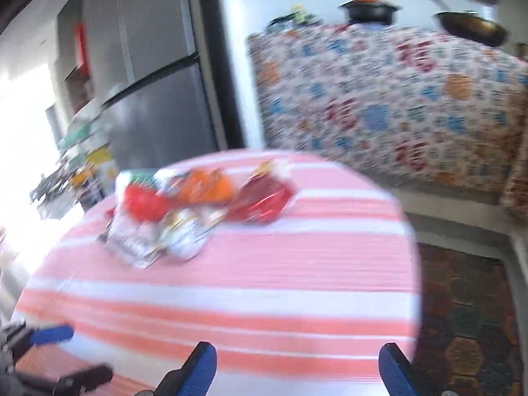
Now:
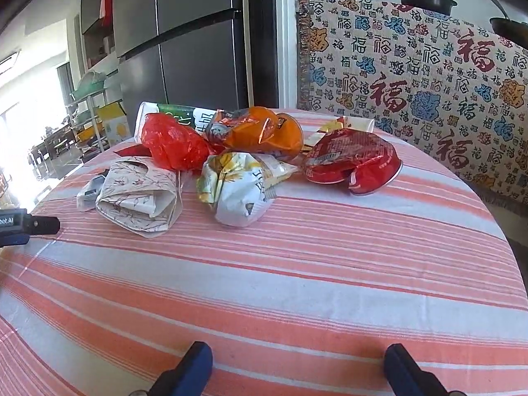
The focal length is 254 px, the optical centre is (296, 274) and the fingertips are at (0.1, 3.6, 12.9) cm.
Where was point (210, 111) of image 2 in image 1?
[170, 172]
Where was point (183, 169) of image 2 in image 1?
[150, 223]
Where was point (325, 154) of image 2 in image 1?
[242, 199]
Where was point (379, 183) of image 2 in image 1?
[276, 215]
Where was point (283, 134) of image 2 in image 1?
[216, 188]
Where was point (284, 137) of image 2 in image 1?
[217, 190]
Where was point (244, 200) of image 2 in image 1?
[181, 244]
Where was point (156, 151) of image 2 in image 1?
[130, 213]
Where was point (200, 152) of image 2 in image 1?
[161, 209]
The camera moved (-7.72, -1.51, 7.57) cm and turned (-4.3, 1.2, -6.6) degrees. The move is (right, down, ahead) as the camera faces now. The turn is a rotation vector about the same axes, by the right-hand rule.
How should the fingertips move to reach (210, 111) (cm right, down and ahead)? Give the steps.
In image 1: (170, 172)
Lens distortion: too large to triangulate
Depth ≈ 21.0 cm
Right of the camera ≈ -8.8 cm
Down from the camera ≈ -16.6 cm
Offset = (right, down, depth) − fingertips = (-8.8, -16.6, 21.0) − (0.1, 3.6, 12.9) = (-8.9, -20.2, 8.1) cm
If I closed now, would that point be between the fingertips? no
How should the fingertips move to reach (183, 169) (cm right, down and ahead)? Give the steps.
In image 1: (150, 223)
Lens distortion: too large to triangulate
Depth ≈ 17.4 cm
Right of the camera ≈ -8.9 cm
Down from the camera ≈ -8.2 cm
Offset = (right, down, depth) − fingertips = (-8.9, -8.2, 17.4) − (0.1, 3.6, 12.9) = (-9.0, -11.8, 4.5) cm
If I closed now, would that point be between the fingertips? no
